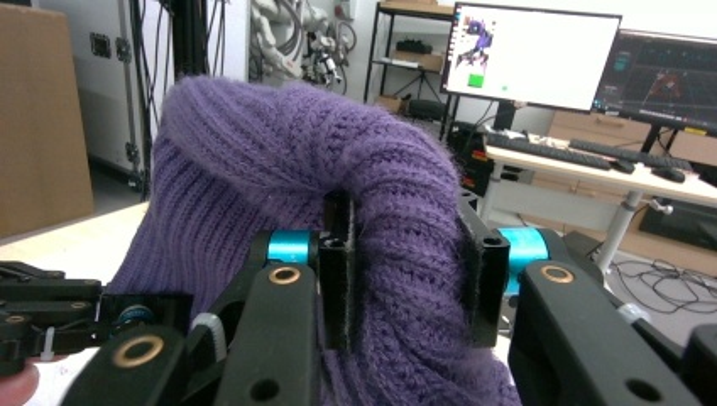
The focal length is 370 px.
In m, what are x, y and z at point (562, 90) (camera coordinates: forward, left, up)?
(1.489, -0.830, 0.456)

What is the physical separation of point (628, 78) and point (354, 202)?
182.9 centimetres

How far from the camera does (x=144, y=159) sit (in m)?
1.884

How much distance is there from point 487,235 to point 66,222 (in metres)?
2.059

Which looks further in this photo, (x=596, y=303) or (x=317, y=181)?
(x=317, y=181)

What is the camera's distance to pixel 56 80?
1.481 metres

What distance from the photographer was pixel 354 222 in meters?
0.089

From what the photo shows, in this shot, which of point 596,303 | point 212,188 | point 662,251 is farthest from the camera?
point 662,251

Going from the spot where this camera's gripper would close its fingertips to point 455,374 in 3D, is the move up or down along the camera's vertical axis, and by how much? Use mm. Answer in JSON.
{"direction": "down", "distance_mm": 31}

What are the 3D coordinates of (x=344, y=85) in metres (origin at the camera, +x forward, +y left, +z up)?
(3.422, 0.137, 1.087)

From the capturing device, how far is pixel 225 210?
12.6 centimetres

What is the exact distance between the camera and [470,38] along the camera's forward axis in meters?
1.526

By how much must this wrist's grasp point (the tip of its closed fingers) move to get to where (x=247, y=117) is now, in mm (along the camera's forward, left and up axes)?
(5, 44, 34)

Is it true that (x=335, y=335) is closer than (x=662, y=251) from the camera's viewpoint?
Yes

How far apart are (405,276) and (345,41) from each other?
3463 mm

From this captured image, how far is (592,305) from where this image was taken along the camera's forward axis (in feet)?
0.204

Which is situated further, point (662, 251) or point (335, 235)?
point (662, 251)

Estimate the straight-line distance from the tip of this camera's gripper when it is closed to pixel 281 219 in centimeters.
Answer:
3.3

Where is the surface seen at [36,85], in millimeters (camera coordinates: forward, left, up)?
(1423, 1258, 455)

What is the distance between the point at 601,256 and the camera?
1724 mm

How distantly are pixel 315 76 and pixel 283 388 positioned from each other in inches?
119.32

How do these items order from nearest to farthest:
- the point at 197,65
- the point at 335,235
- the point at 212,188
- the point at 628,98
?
the point at 335,235
the point at 212,188
the point at 197,65
the point at 628,98

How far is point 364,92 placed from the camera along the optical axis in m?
3.131

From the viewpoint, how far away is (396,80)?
3.320m

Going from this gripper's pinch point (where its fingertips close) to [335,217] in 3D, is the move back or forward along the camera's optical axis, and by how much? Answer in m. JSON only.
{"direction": "back", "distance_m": 0.021}

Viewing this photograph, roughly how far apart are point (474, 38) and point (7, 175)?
192.7 centimetres

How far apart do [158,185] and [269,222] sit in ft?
0.205
